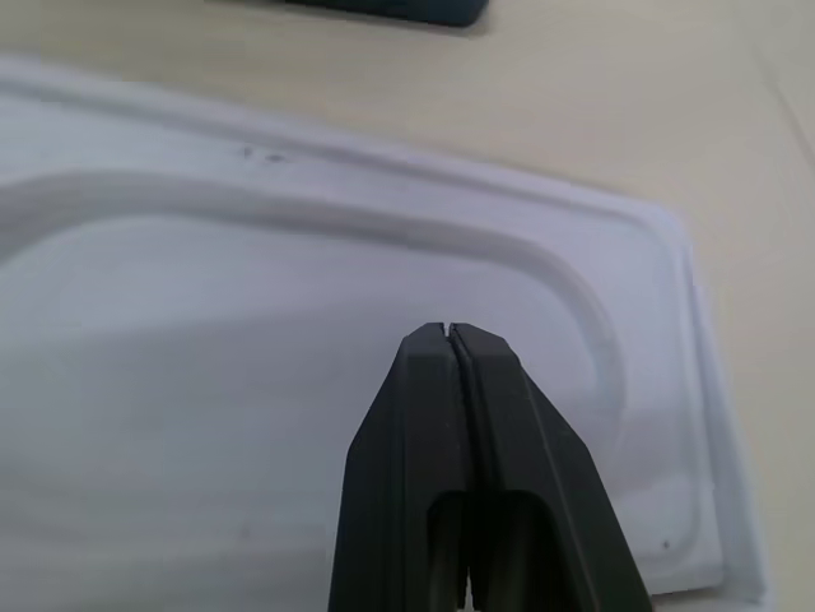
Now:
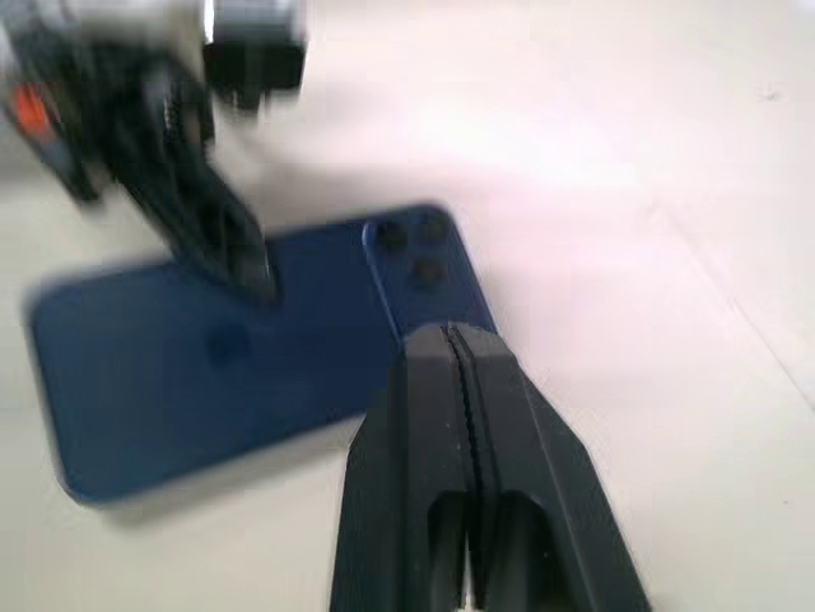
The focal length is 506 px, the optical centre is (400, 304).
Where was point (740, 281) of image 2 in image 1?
out of view
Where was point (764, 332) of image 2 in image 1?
out of view
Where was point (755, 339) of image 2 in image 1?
out of view
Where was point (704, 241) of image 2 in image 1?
out of view
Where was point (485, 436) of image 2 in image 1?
on the gripper
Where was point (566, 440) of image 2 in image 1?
on the gripper
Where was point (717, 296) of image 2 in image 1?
out of view
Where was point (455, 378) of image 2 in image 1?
on the gripper
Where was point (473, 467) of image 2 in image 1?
on the gripper
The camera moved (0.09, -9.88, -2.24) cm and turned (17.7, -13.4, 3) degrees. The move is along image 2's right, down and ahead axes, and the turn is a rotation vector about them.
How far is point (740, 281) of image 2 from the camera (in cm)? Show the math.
Match in image 1: out of view, so can't triangulate
Depth ≈ 26.2 cm
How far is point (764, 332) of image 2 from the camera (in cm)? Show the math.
Match in image 1: out of view, so can't triangulate
Depth ≈ 24.3 cm
